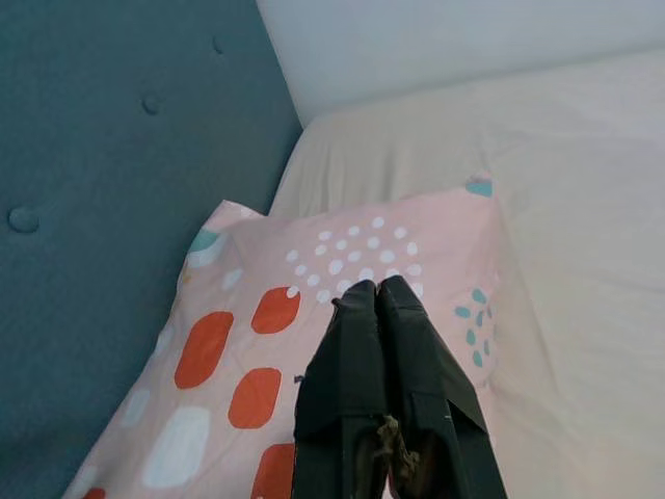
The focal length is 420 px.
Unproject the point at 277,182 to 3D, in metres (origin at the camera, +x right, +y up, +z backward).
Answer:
(-0.101, 0.116, -0.809)

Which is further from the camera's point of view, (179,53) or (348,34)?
(348,34)

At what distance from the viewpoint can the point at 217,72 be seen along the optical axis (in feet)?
2.080

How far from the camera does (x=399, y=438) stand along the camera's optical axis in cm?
6.4

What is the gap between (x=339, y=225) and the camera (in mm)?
413

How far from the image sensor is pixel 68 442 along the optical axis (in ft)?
1.141

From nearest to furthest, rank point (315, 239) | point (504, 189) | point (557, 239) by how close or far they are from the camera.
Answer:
point (315, 239) → point (557, 239) → point (504, 189)

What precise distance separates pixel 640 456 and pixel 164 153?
55.0 cm

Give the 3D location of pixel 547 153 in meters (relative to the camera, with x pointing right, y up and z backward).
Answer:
(0.327, 0.135, -0.629)

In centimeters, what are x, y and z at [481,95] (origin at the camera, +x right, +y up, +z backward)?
(29.2, 28.4, -80.6)

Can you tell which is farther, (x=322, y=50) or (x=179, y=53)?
(x=322, y=50)

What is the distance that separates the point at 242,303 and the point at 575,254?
1.259ft

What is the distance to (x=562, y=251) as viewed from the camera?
1.623 ft

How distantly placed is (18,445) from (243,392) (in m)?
0.172

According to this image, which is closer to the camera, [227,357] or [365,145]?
[227,357]

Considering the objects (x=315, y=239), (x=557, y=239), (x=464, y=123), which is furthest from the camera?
(x=464, y=123)

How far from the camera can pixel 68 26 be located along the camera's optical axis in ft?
1.277

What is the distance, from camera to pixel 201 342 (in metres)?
0.360

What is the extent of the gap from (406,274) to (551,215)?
0.952 ft

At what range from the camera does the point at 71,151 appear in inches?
14.86

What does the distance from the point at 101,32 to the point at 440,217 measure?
387 mm

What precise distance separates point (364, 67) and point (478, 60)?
0.229 meters

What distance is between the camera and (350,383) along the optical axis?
0.067 metres
